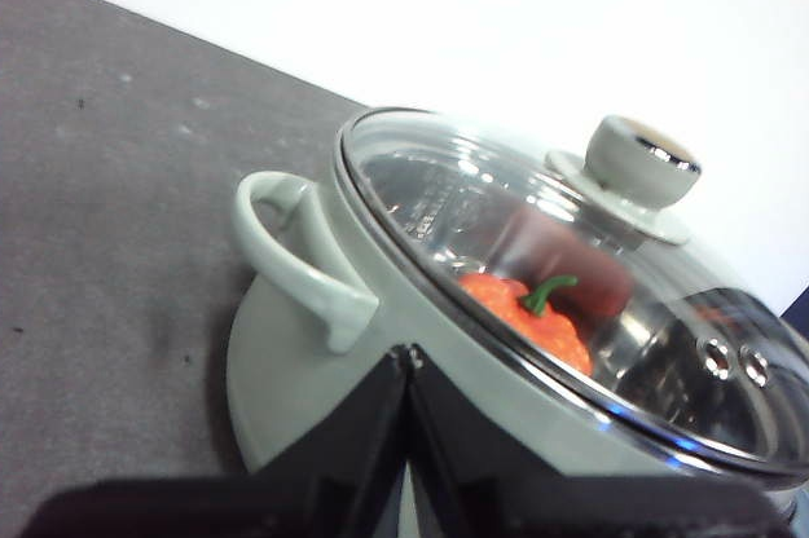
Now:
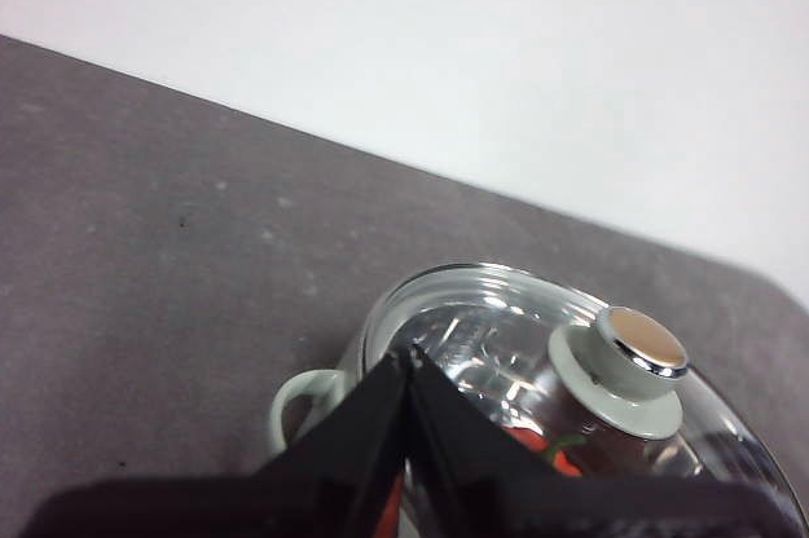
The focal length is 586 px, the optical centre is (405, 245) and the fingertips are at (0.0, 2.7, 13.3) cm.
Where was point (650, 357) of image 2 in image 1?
[668, 150]
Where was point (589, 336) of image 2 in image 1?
[594, 147]
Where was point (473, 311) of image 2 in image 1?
[440, 173]
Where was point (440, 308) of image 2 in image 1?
[405, 162]
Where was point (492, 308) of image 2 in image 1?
[459, 172]
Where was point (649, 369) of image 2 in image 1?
[669, 161]
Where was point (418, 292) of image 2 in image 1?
[379, 137]
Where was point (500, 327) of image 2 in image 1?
[468, 196]
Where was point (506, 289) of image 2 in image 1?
[474, 153]
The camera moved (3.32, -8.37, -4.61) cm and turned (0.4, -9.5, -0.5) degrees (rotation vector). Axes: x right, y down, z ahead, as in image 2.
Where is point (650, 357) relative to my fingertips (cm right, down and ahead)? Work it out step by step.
Same point in image 1: (668, 150)
Lens distortion: small
Corrected for the turn = (668, 150) rotated by (-0.4, 9.5, 0.5) degrees = (796, 148)
Parallax in y = 148 - 357 = -209 px
Pixels from centre = 148 - 245 = -97 px
Depth = (focal length * move down - pixels from centre * move ahead) / parallax = (586 * (-8.37) - (-97) * (-4.61)) / (-209) = (-4904.82 - 447.17) / (-209) = -5351.99 / (-209) = 25.6 cm
Right of the camera = (x - centre x) * depth / focal length = (650 - 405) * 25.6 / 586 = 10.7 cm
Down from the camera = (y - centre y) * depth / focal length = (357 - 245) * 25.6 / 586 = 4.9 cm
From the fingertips = (right, down, depth) - fingertips = (10.7, 4.9, 25.6) - (0.0, 2.7, 13.3) = (10.7, 2.2, 12.3) cm
Is that point where the fingertips would close? no
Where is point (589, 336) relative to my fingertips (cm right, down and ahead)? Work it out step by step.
Same point in image 1: (594, 147)
Lens distortion: small
Corrected for the turn = (594, 147) rotated by (-0.4, 9.5, 0.5) degrees = (709, 147)
Parallax in y = 147 - 336 = -189 px
Pixels from centre = 147 - 245 = -98 px
Depth = (focal length * move down - pixels from centre * move ahead) / parallax = (586 * (-8.37) - (-98) * (-4.61)) / (-189) = (-4904.82 - 451.78) / (-189) = -5356.6 / (-189) = 28.3 cm
Right of the camera = (x - centre x) * depth / focal length = (589 - 405) * 28.3 / 586 = 8.9 cm
Down from the camera = (y - centre y) * depth / focal length = (336 - 245) * 28.3 / 586 = 4.4 cm
From the fingertips = (right, down, depth) - fingertips = (8.9, 4.4, 28.3) - (0.0, 2.7, 13.3) = (8.9, 1.7, 15.0) cm
Is that point where the fingertips would close? no
